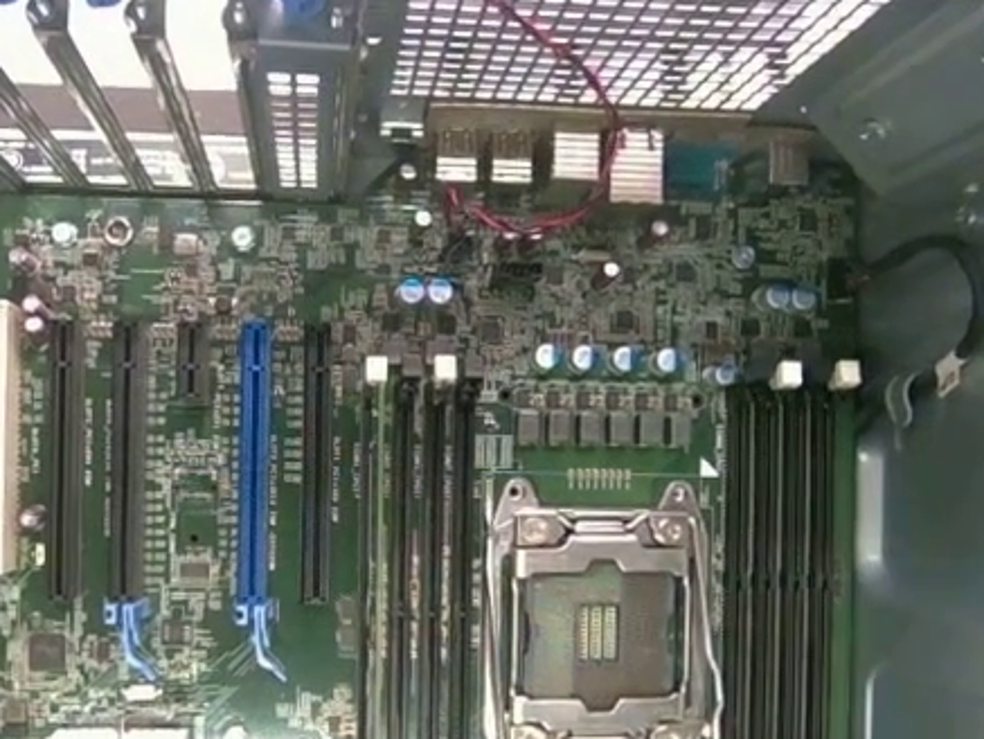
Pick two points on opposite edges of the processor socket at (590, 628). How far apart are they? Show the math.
Physical size ≈ 7.7 cm
Opposite edges: (487, 626), (710, 632)
Size in the image = √((710 - 487)² + (632 - 626)²) = 223 px
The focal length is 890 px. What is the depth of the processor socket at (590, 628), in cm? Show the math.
Depth = focal length × physical size / size in the image = 890 × 7.7 / 223 = 30.7 cm
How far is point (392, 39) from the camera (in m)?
0.227
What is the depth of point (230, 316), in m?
0.295
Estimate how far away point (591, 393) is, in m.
0.302
